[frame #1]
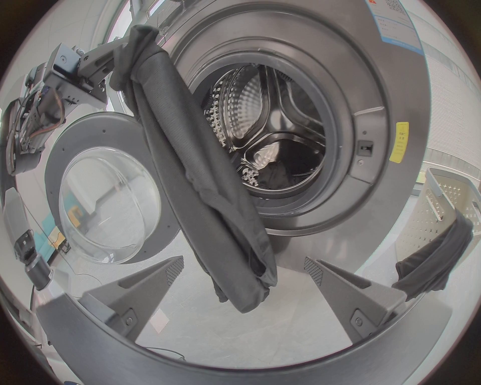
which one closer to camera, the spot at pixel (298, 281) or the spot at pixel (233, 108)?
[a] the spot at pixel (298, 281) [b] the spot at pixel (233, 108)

[a]

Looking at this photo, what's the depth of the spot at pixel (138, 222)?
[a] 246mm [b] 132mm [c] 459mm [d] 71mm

[a]

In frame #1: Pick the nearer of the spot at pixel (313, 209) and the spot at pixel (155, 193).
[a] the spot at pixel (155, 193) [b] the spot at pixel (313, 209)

[b]

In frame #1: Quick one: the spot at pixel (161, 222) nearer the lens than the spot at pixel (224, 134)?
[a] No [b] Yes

[b]

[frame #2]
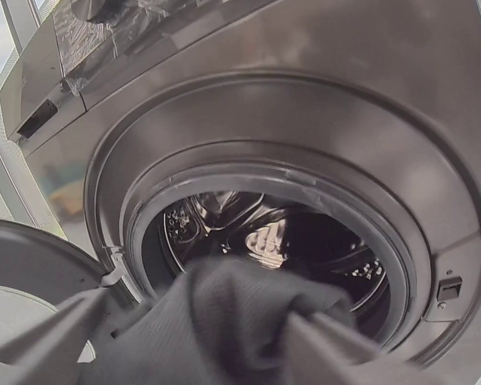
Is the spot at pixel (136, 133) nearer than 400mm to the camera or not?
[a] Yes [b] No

[a]

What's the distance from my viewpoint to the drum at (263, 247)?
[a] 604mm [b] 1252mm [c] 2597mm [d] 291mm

[a]

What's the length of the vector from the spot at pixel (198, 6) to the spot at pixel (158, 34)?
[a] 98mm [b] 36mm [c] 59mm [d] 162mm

[b]

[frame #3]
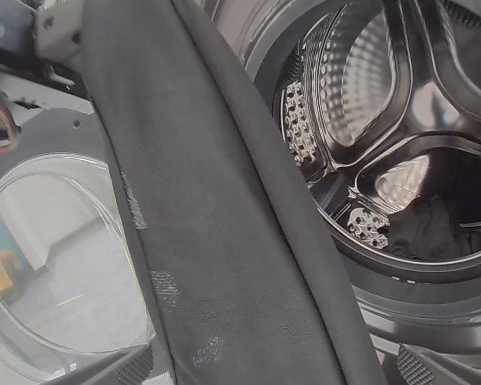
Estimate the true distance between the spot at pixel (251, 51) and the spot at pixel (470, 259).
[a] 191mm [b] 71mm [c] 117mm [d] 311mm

[d]

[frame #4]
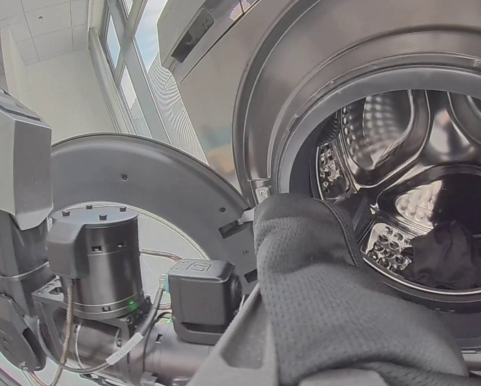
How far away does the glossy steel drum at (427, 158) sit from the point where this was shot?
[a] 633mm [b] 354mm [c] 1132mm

[b]

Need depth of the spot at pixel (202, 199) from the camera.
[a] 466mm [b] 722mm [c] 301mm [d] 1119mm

[c]

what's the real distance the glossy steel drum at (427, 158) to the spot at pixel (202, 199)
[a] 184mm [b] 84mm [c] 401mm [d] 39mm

[c]

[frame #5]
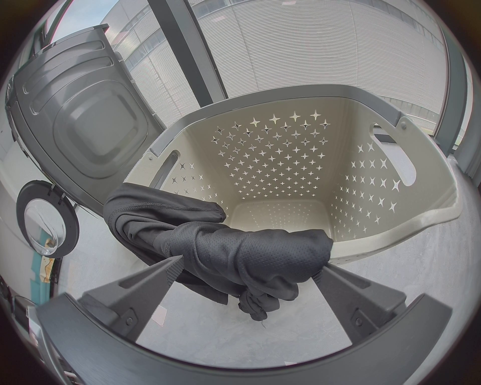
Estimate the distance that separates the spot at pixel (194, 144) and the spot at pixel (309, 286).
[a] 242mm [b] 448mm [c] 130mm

[b]

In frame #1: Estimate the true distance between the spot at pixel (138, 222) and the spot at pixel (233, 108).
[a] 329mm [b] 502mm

[b]

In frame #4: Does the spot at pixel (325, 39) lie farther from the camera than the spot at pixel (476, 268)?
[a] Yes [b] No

[b]

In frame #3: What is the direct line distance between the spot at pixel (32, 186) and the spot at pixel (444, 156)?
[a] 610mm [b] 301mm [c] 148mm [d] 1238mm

[a]

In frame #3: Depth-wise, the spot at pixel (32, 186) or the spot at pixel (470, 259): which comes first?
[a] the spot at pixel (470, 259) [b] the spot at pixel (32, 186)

[a]

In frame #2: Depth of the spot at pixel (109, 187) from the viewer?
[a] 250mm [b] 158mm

[a]

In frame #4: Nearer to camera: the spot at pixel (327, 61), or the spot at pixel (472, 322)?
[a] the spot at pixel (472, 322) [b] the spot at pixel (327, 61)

[b]

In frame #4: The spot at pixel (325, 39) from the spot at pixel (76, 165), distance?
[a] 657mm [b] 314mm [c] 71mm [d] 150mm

[b]

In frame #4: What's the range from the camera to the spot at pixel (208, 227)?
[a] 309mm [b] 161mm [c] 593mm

[a]

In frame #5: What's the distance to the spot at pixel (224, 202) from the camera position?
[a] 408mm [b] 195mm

[a]

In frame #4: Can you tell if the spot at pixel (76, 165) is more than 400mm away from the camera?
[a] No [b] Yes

[a]

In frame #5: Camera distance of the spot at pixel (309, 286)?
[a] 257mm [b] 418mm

[a]

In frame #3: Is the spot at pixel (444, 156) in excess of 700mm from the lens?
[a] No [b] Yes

[a]

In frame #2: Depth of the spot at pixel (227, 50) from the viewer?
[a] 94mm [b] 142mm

[b]

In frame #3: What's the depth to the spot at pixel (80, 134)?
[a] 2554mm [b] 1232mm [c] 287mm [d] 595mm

[c]

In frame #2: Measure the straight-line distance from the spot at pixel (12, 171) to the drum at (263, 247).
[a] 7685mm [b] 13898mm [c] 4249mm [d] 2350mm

[d]

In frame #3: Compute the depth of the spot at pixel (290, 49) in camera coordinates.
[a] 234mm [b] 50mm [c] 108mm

[a]

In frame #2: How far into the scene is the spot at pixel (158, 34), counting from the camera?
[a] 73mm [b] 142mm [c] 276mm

[b]

